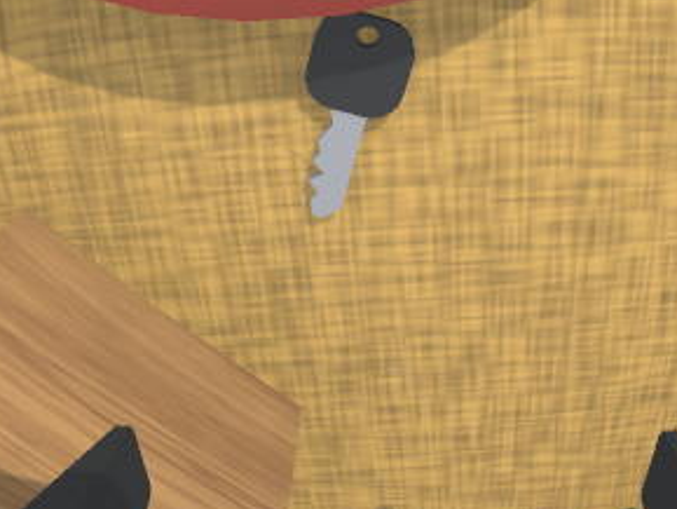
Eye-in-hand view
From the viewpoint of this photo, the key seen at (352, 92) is 137 mm away.
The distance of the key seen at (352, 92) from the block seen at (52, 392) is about 79 mm.
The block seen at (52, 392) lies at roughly 128 mm from the camera.
